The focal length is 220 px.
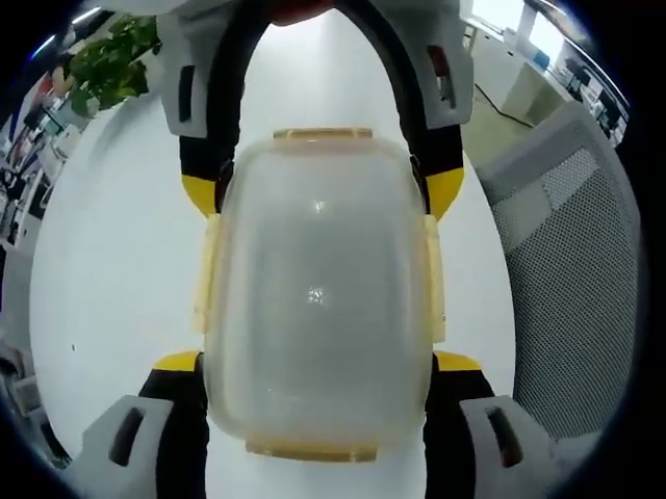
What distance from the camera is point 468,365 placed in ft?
0.258

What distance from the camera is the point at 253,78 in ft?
0.886

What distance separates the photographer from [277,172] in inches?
5.96

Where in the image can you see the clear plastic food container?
(317,301)

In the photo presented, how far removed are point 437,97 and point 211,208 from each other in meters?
0.125

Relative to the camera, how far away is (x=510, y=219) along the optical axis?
18.5 centimetres

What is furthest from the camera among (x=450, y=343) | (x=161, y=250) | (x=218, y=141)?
(x=161, y=250)

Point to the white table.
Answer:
(104, 260)

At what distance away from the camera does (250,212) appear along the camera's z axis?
0.144 metres

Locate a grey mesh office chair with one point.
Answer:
(572,270)

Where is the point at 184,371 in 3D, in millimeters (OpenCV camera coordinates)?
(-58, 49, 66)

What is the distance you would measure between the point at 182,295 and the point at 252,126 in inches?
8.08

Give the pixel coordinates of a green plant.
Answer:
[104, 62]

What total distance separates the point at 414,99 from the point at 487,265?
17.3cm

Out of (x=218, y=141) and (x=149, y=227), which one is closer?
(x=218, y=141)

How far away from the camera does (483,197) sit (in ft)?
0.627

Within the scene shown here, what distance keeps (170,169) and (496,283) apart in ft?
1.271

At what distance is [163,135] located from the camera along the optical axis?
239mm

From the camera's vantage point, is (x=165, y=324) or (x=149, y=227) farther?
(x=149, y=227)

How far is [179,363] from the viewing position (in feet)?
0.234

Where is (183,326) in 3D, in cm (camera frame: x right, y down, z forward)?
(-12.8, 6.7, 15.8)
